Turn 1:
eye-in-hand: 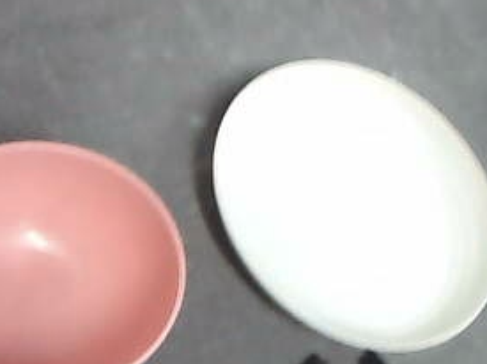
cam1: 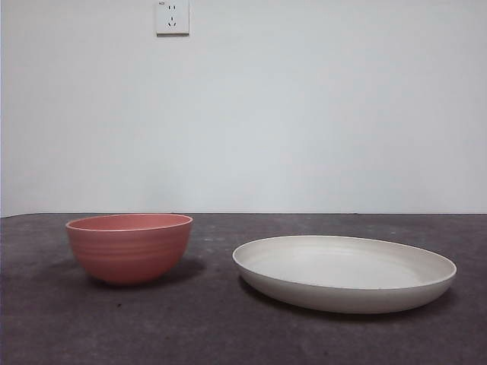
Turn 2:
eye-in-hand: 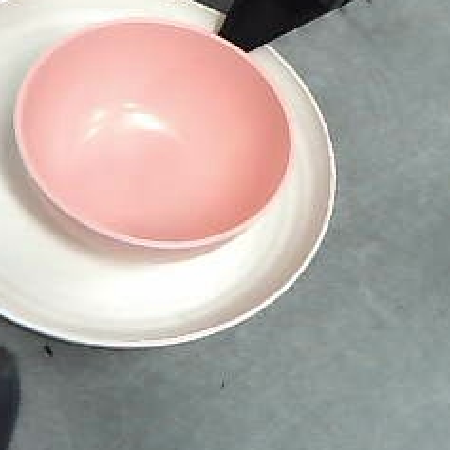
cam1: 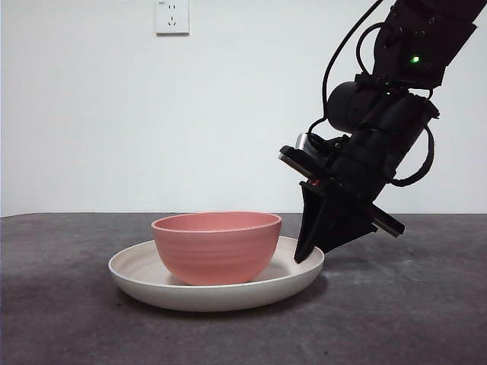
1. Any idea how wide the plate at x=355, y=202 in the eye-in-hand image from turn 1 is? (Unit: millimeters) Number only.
202
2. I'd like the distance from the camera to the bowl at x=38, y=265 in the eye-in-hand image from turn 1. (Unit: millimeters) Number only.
401
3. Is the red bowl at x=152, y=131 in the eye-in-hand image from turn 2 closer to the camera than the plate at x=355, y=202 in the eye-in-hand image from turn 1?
Yep
